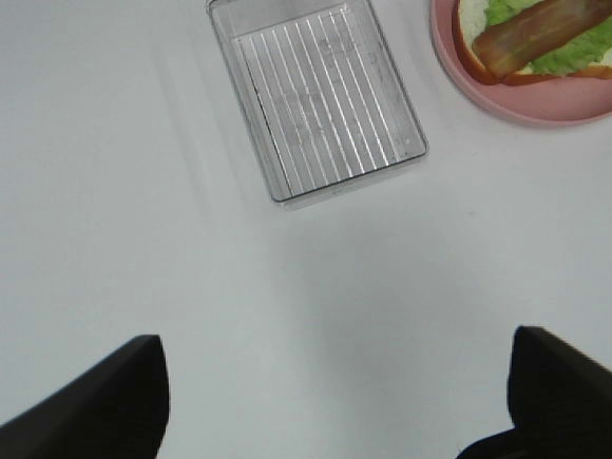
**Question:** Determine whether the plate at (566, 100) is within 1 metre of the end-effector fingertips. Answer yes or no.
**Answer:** Yes.

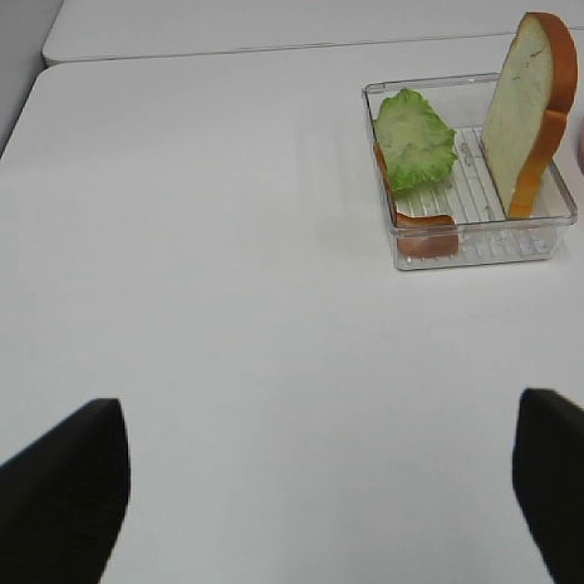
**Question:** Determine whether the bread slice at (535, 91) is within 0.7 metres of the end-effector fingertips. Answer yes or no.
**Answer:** Yes.

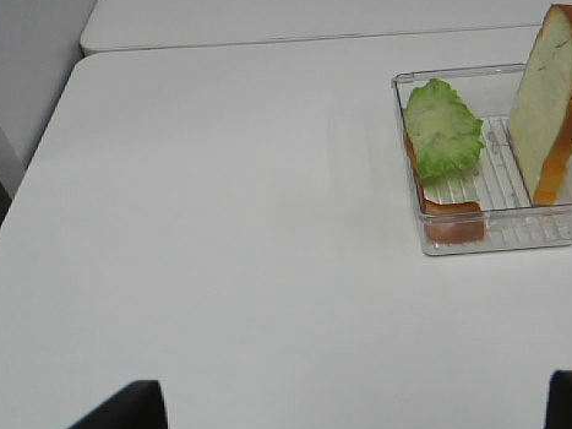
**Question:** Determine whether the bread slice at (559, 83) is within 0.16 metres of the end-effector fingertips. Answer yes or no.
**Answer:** No.

